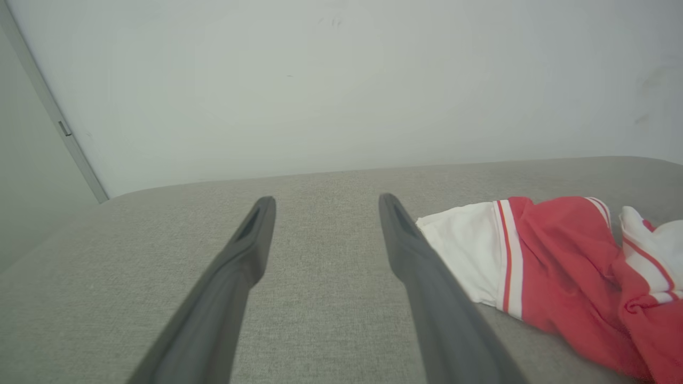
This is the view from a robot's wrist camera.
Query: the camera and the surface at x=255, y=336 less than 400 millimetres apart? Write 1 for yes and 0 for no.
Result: 1
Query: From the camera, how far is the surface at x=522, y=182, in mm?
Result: roughly 390 millimetres
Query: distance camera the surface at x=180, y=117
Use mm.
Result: roughly 603 millimetres
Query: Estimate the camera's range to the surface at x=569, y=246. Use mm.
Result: roughly 225 millimetres
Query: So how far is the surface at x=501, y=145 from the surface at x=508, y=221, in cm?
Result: roughly 42.9 centimetres
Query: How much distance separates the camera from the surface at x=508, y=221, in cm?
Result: roughly 29.3 centimetres
